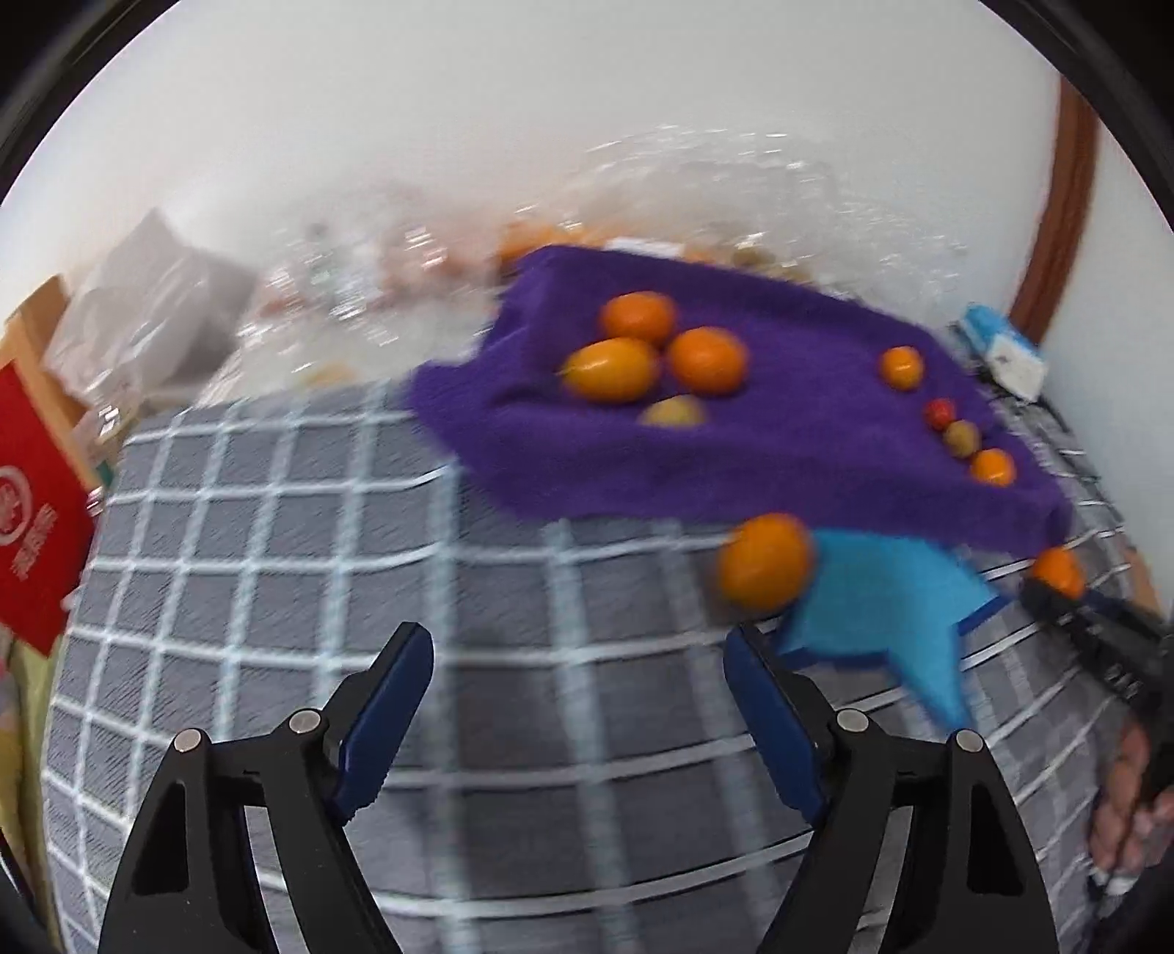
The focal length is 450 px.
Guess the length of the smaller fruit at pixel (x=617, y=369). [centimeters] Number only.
4.6
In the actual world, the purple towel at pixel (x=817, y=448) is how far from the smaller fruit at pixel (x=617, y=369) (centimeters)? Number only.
9.5
